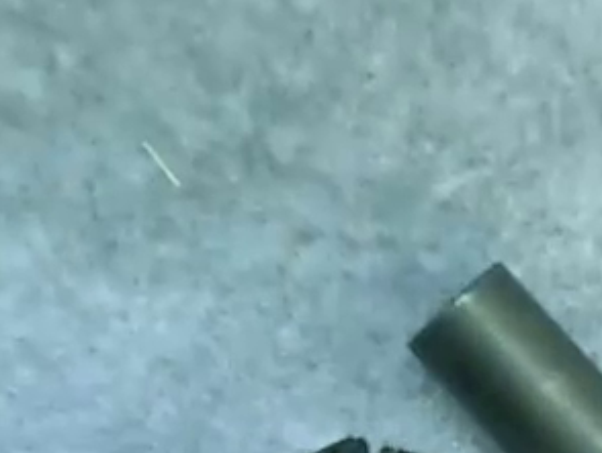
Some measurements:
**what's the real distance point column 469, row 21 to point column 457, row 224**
1.2 in.

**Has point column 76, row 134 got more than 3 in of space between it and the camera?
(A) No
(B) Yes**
B

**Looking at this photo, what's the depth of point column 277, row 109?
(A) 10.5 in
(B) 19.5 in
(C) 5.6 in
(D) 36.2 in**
C

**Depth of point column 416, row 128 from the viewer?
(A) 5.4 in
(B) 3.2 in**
A

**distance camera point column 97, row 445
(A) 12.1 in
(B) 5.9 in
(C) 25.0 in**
B

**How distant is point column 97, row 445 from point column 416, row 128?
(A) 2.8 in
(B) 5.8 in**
A

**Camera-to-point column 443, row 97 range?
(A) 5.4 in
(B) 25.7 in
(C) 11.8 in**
A

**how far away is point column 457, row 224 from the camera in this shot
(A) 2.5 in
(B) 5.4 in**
B

